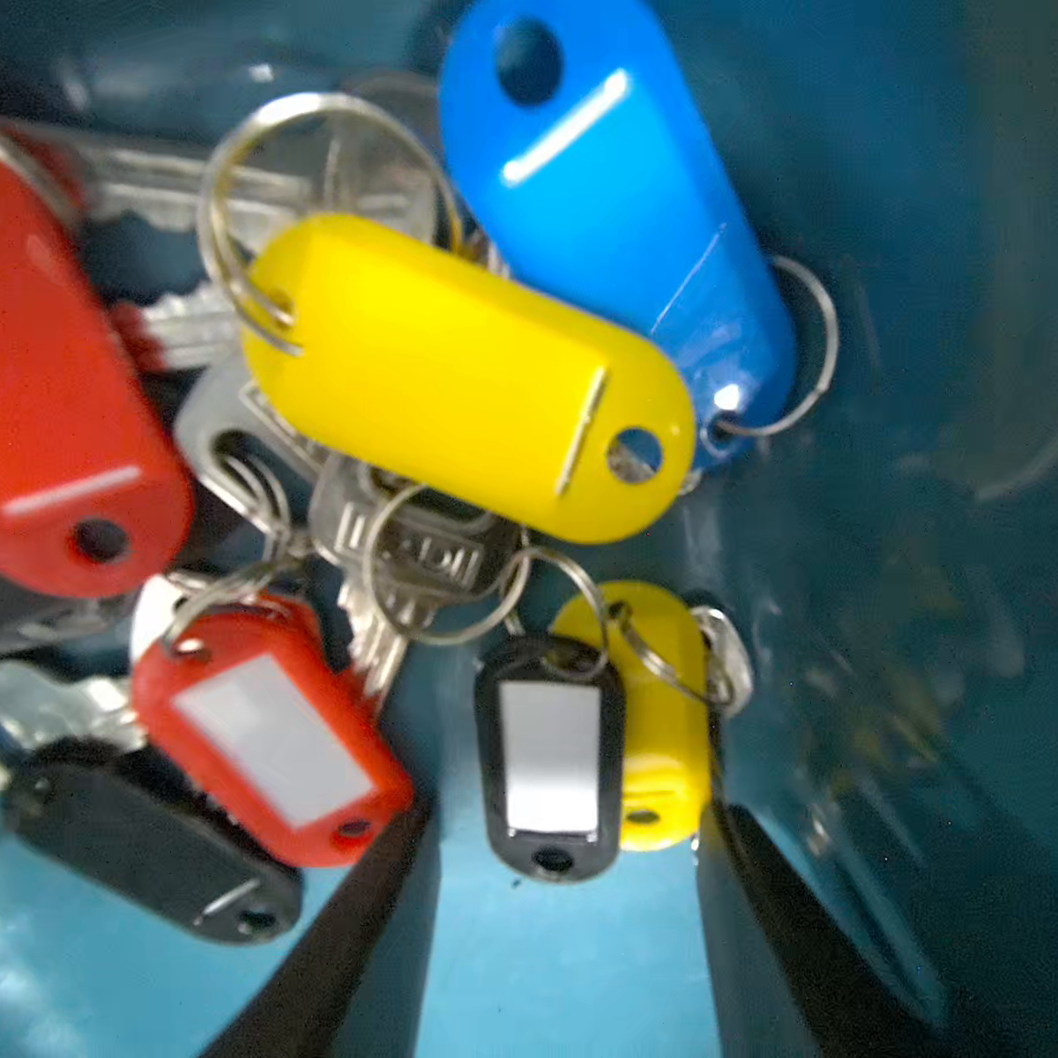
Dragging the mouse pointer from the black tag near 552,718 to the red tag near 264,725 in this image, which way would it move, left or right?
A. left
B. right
A.
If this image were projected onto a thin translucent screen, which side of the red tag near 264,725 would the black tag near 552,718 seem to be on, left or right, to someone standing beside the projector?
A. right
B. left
A.
